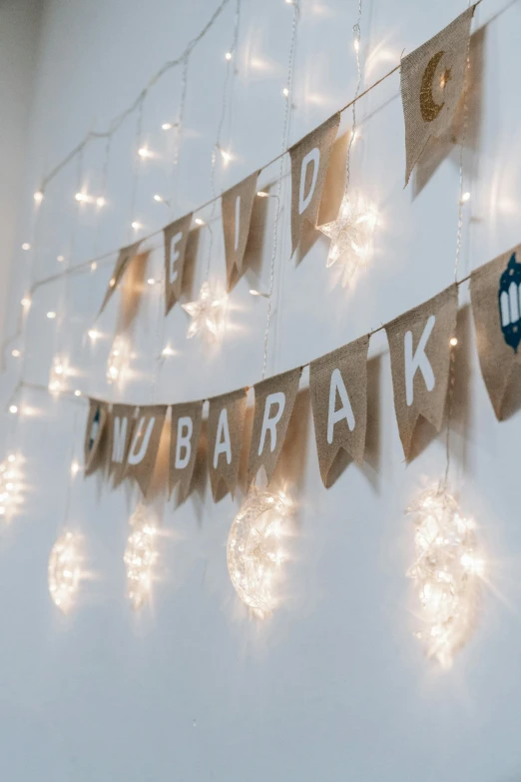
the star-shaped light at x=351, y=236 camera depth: 137.2 cm
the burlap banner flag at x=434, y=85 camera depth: 126.3 cm
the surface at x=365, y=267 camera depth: 137.0 cm
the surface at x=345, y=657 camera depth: 129.5 cm
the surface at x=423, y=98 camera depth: 127.4 cm
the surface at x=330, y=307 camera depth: 142.4 cm
